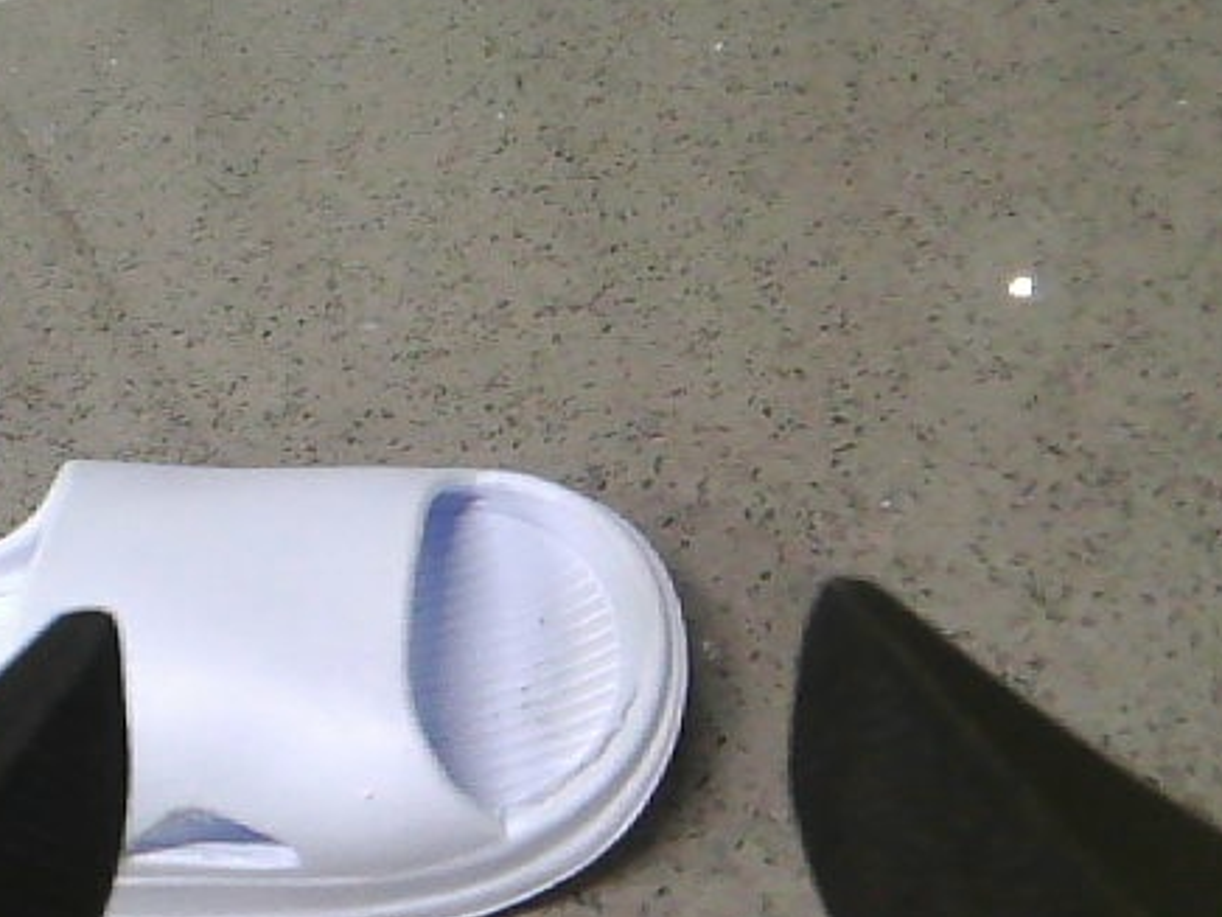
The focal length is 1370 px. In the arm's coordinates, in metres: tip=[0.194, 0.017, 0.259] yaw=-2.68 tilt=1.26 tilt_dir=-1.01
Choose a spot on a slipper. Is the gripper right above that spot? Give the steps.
Slipper: at (407, 674)
Going straight down, the gripper lands: below the picture
Gap right in the picture ≈ -0.042 m
Gap up in the picture ≈ 0.081 m
Picture right, in the arm's axes = (cos(yaw), sin(yaw)) = (cos(-2.68), sin(-2.68)) = (-0.895, -0.445)
Picture up, in the arm's axes = (-sin(yaw), cos(yaw)) = (0.445, -0.895)
Move = gap right × picture right + gap up × picture up = -0.042 × (-0.895, -0.445) + 0.081 × (0.445, -0.895) = (0.074, -0.054) m
New position = tip + move = (0.194, 0.017) + (0.074, -0.054) = (0.268, -0.037) m
Length of the move = √(0.074² + (-0.054)²) = 0.092 m
Lined up (within 0.02 m)? 0.092 ≥ 0.02, so no
